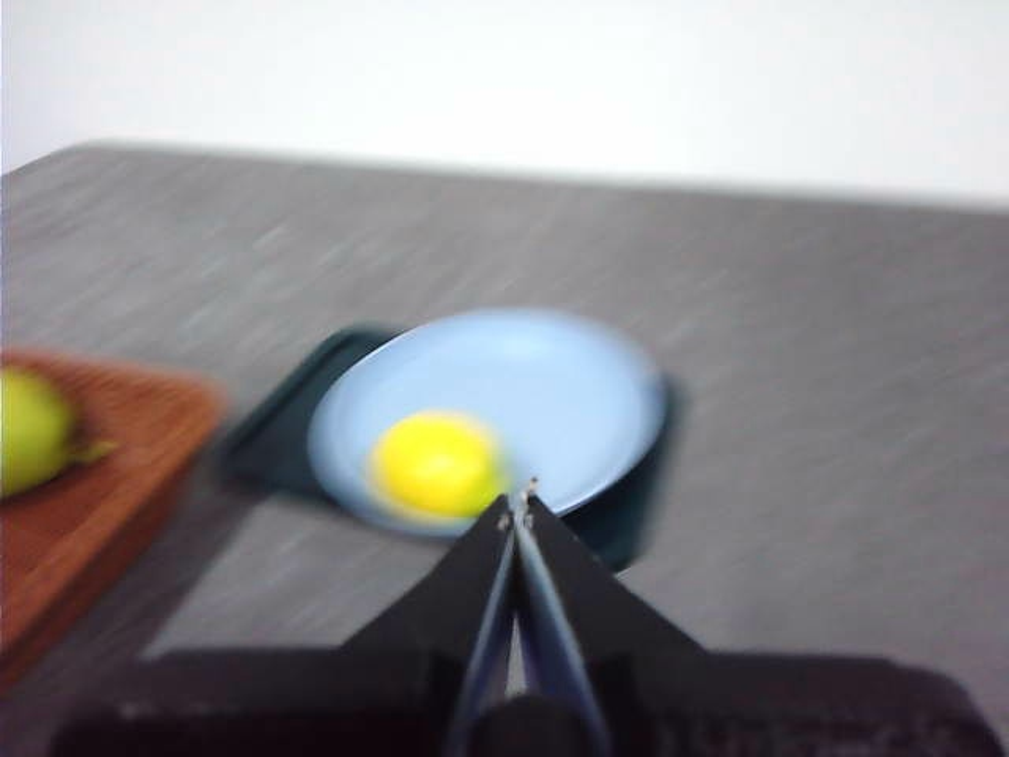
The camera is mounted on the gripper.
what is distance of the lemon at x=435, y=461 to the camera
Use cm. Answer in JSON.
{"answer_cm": 35.6}
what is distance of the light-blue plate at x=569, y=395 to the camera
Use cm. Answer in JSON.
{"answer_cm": 46.0}
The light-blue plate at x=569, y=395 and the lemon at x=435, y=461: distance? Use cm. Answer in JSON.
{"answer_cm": 13.2}
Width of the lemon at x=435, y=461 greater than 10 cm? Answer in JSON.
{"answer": false}
